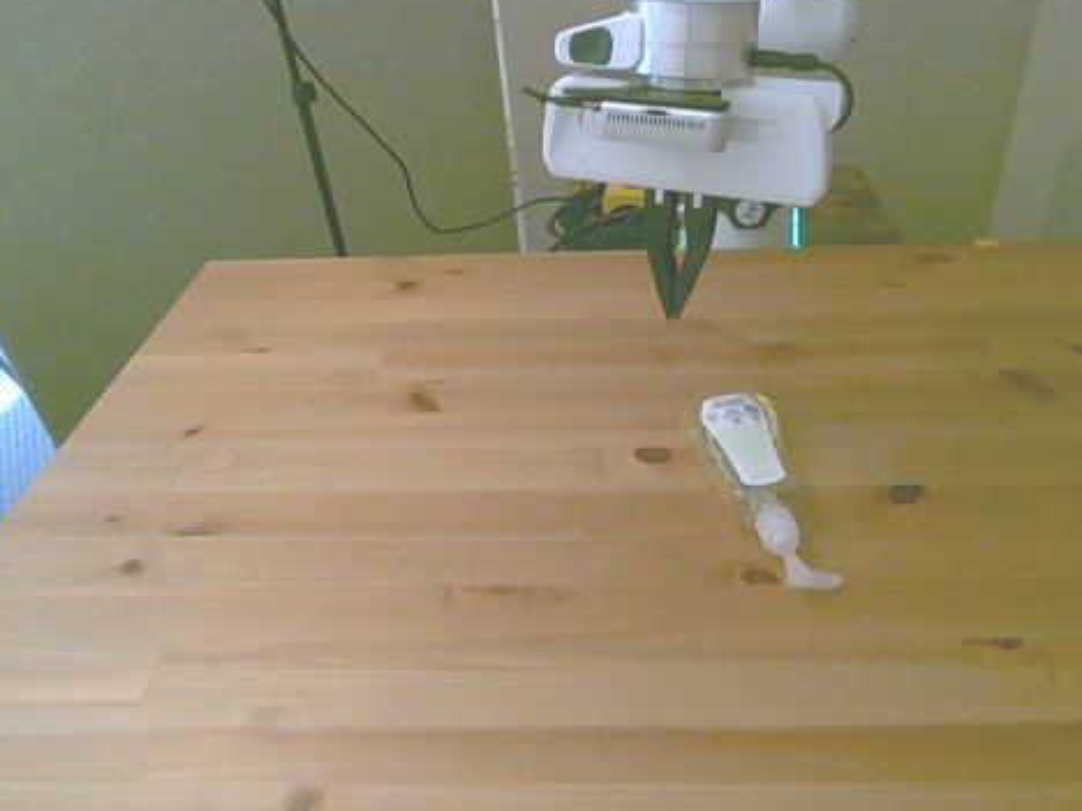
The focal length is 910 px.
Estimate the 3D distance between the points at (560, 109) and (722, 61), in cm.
12.2
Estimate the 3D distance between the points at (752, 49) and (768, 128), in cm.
5.1
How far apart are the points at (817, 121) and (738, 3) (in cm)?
8.8
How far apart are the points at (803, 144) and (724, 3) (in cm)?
10.1
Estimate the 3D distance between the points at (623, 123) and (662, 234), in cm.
8.3
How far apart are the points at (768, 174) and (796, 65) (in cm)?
7.1
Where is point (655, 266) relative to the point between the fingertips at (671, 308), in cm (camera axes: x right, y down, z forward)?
-1.3, -3.0, -1.9
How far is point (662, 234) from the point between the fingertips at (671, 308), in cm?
6.1
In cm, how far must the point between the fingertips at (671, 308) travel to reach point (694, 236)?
6.4
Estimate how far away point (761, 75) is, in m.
0.595
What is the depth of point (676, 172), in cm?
62.3
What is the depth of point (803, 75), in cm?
58.6
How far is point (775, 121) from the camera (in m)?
0.591
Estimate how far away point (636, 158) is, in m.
0.630
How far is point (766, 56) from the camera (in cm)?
58.8
